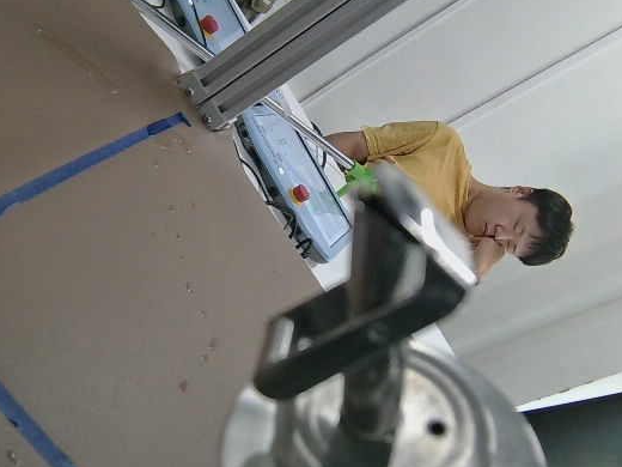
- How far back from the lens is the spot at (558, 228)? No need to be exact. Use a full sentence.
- The spot at (558, 228) has a depth from the camera of 1.5 meters.
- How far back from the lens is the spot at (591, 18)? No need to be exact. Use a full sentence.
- The spot at (591, 18) has a depth from the camera of 2.2 meters.
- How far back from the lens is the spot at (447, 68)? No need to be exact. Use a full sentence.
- The spot at (447, 68) has a depth from the camera of 2.4 meters.
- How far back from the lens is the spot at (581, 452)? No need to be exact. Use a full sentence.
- The spot at (581, 452) has a depth from the camera of 0.8 meters.
